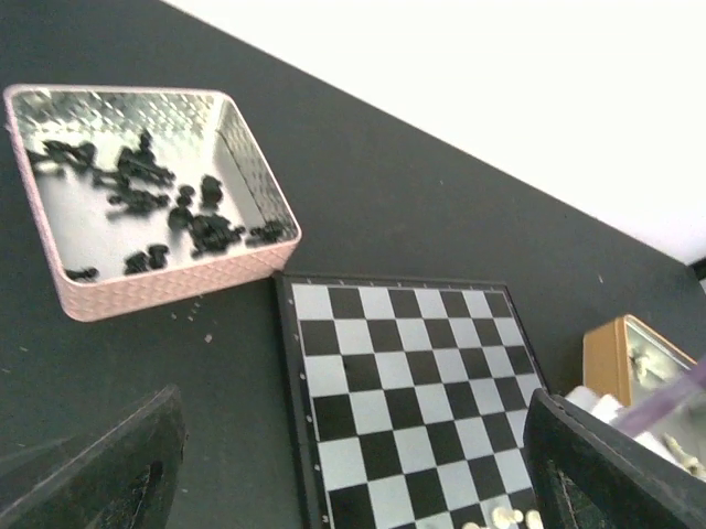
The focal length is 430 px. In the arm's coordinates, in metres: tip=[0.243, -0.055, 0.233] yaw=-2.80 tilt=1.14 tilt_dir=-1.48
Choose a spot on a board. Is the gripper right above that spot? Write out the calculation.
Board: at (413, 375)
Where the gripper would land: (186, 517)
Offset right in the picture ≈ 0.161 m
Offset up in the picture ≈ 0.116 m
Picture right, in the arm's axes = (cos(yaw), sin(yaw)) = (cos(-2.80), sin(-2.80)) = (-0.942, -0.335)
Picture up, in the arm's axes = (-sin(yaw), cos(yaw)) = (0.335, -0.942)
Move = offset right · picture right + offset up · picture up = 0.161 · (-0.942, -0.335) + 0.116 · (0.335, -0.942) = (-0.113, -0.163) m
Target = tip + move = (0.243, -0.055) + (-0.113, -0.163) = (0.130, -0.218) m
Distance to move = √((-0.113)² + (-0.163)²) = 0.198 m
Lined up (within 0.02 m)? 0.198 ≥ 0.02, so no
